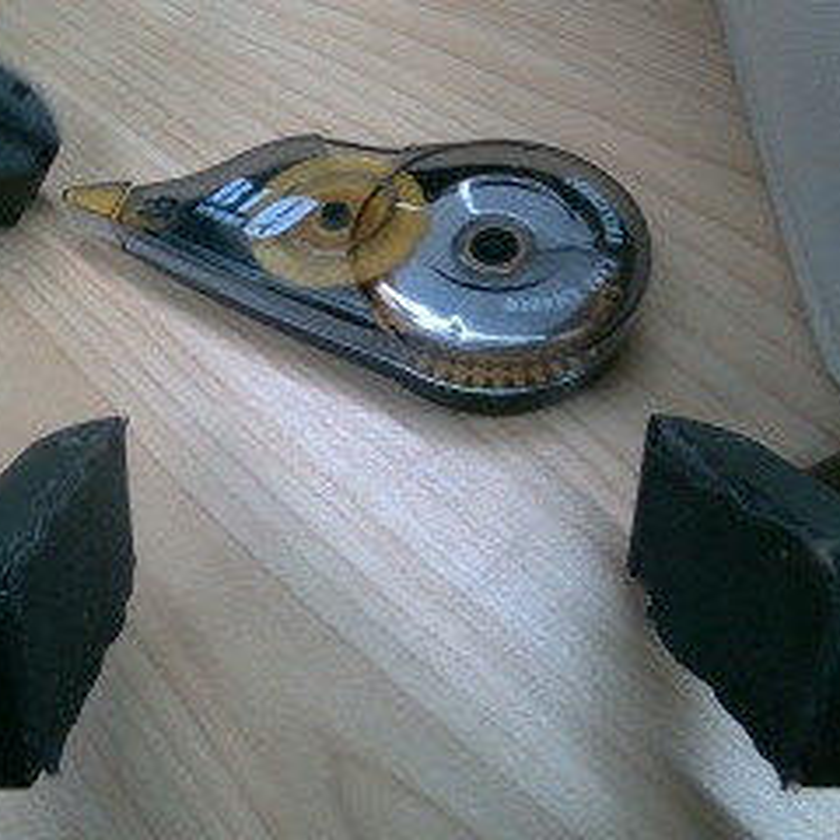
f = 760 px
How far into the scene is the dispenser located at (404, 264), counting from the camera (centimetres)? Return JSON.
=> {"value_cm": 12.2}
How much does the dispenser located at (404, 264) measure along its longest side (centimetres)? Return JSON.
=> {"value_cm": 8.3}
